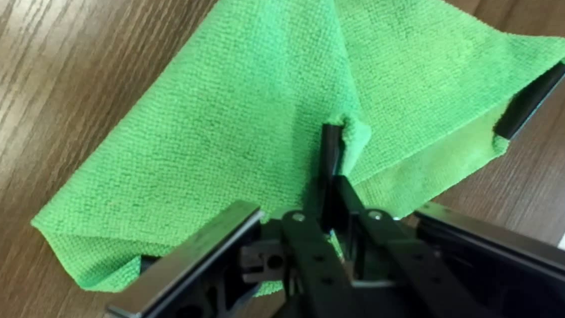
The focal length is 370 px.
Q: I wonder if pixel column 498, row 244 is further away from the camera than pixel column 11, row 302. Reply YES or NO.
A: NO
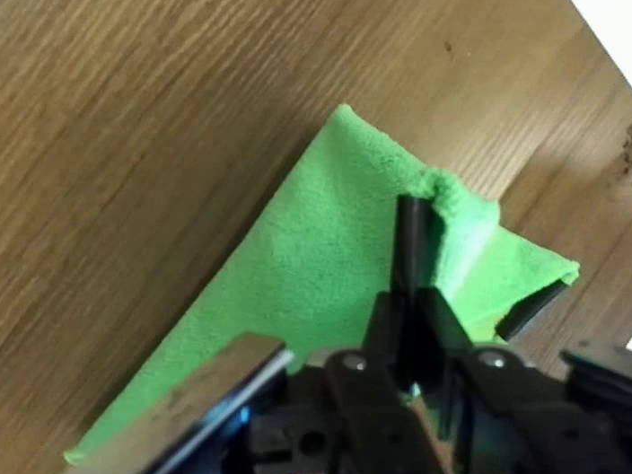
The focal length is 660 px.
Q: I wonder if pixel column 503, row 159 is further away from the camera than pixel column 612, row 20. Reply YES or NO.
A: NO
